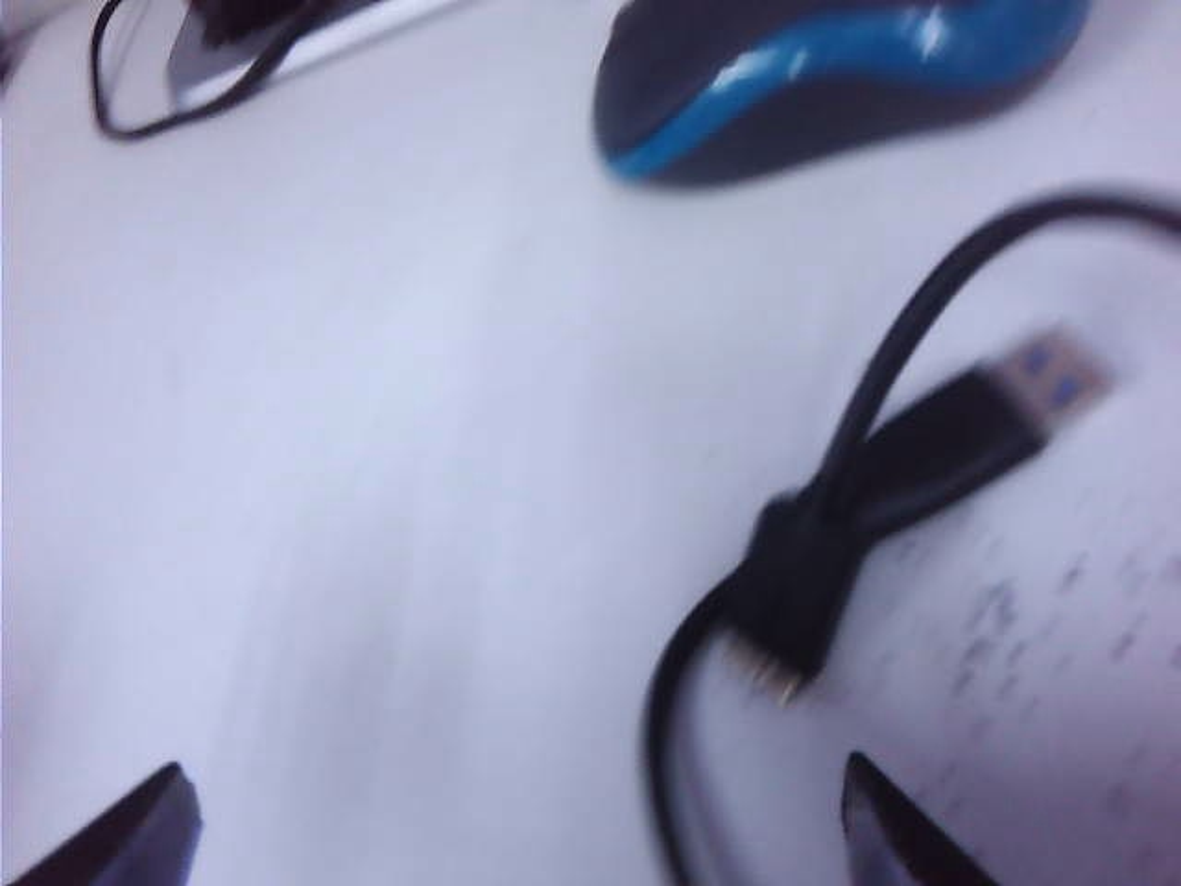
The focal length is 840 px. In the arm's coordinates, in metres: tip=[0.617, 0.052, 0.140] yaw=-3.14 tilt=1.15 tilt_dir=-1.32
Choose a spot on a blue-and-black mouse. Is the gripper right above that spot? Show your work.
Blue-and-black mouse: at (829, 76)
Going straight down, the gripper lands at: (688, 817)
Error right in the picture ~ 0.043 m
Error up in the picture ~ 0.113 m
Picture right, in the arm's axes = (cos(yaw), sin(yaw)) = (cos(-3.14), sin(-3.14)) = (-1.000, -0.002)
Picture up, in the arm's axes = (-sin(yaw), cos(yaw)) = (0.002, -1.000)
Move = error right * picture right + error up * picture up = 0.043 * (-1.000, -0.002) + 0.113 * (0.002, -1.000) = (-0.043, -0.113) m
Goal = tip + move = (0.617, 0.052) + (-0.043, -0.113) = (0.574, -0.061) m
Distance to move = sqrt((-0.043)**2 + (-0.113)**2) = 0.121 m
Lined up (within 0.02 m)? 0.121 >= 0.02, so no
